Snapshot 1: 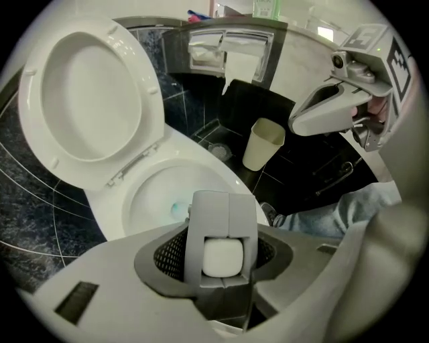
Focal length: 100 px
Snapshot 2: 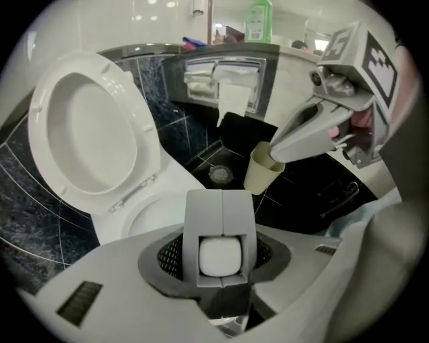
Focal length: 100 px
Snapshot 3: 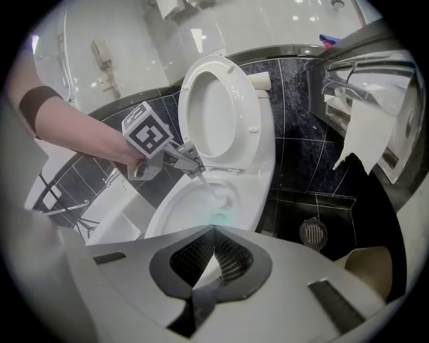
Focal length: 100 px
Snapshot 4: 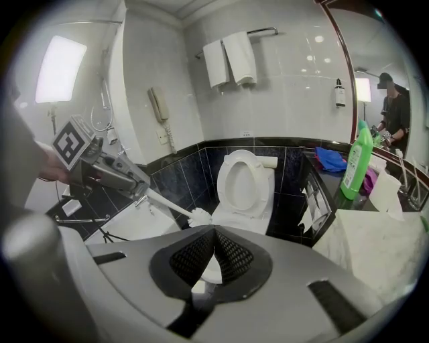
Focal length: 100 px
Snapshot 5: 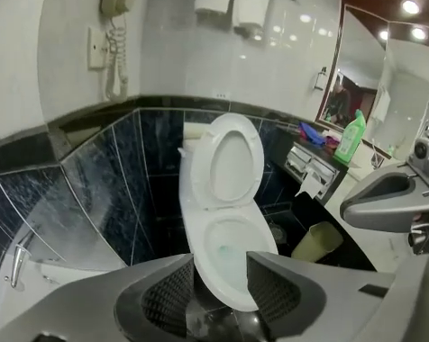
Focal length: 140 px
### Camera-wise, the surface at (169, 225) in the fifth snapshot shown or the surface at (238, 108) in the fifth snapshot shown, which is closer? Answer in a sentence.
Between the surface at (238, 108) in the fifth snapshot shown and the surface at (169, 225) in the fifth snapshot shown, the nearer to the camera turns out to be the surface at (238, 108) in the fifth snapshot shown.

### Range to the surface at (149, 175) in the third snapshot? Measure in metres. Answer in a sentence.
The picture puts the surface at (149, 175) in the third snapshot at a depth of 0.212 m.

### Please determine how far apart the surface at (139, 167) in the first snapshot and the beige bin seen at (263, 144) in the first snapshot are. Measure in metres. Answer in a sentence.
The real-world distance between the surface at (139, 167) in the first snapshot and the beige bin seen at (263, 144) in the first snapshot is approximately 0.580 m.

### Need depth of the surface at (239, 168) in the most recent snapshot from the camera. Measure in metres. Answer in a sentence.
Measured from the camera, the surface at (239, 168) in the most recent snapshot is 0.653 m away.

